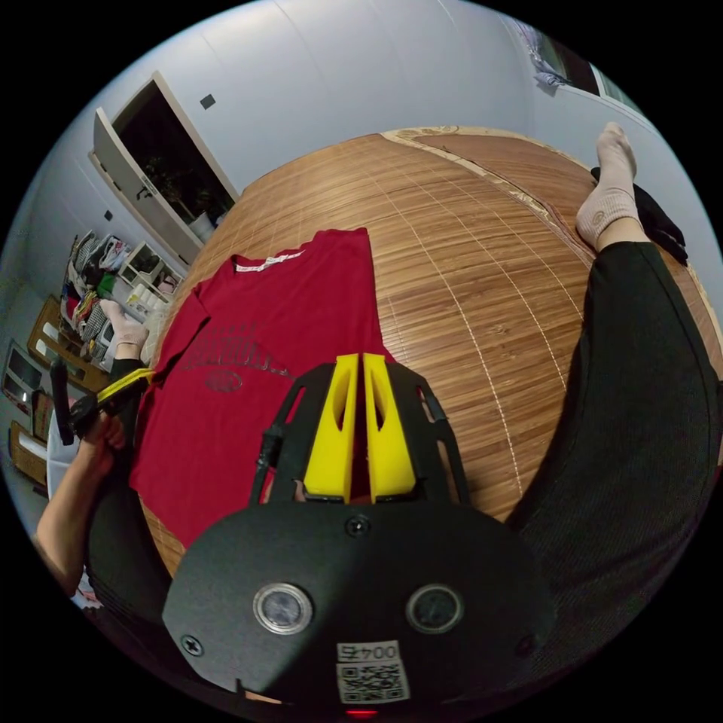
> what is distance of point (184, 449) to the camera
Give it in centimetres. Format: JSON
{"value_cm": 17.5}
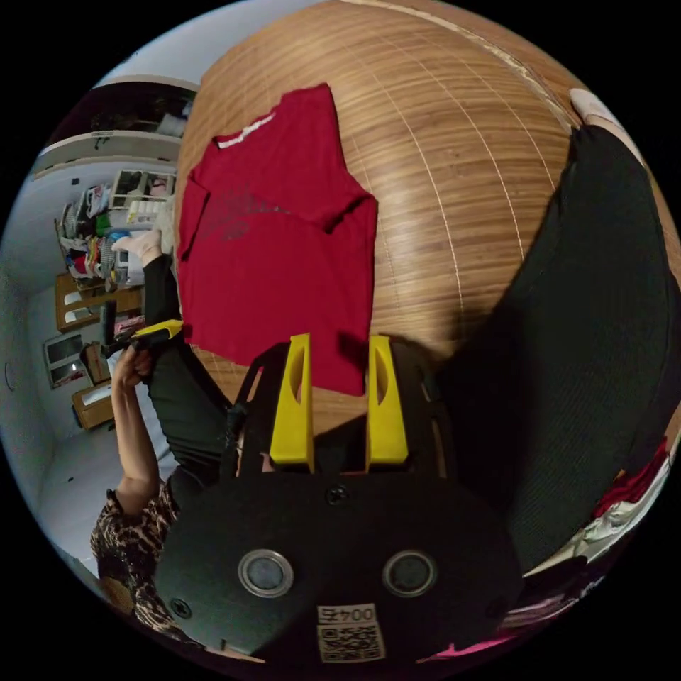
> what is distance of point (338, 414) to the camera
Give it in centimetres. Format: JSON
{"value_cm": 24.2}
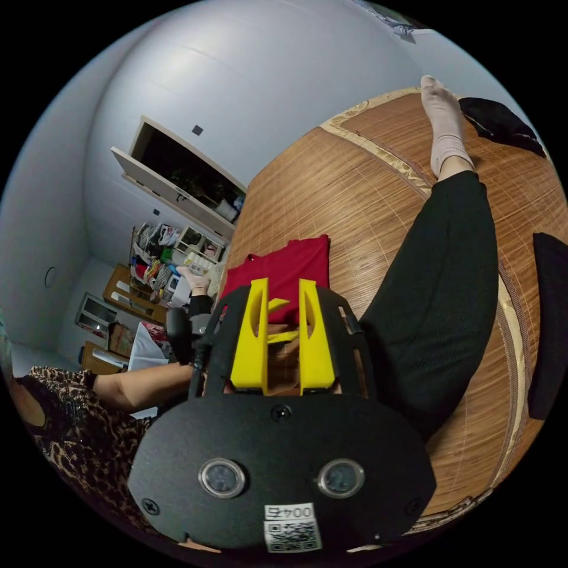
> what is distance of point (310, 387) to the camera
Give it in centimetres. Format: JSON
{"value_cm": 5.9}
